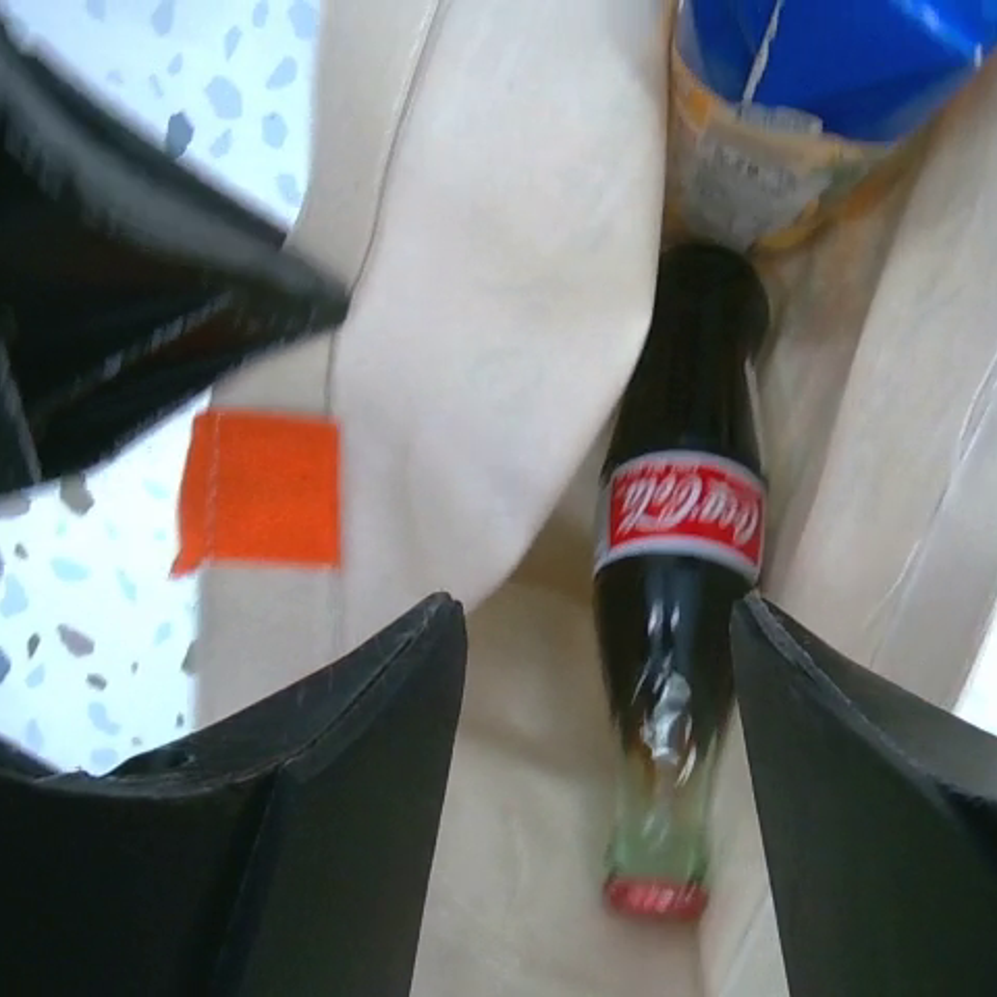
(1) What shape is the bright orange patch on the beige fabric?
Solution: roughly square
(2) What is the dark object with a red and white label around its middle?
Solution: a bottle of Coca-Cola
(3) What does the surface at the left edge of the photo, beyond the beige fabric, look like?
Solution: white with blue and grey speckles
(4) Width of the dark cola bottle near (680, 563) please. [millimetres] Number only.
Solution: 52
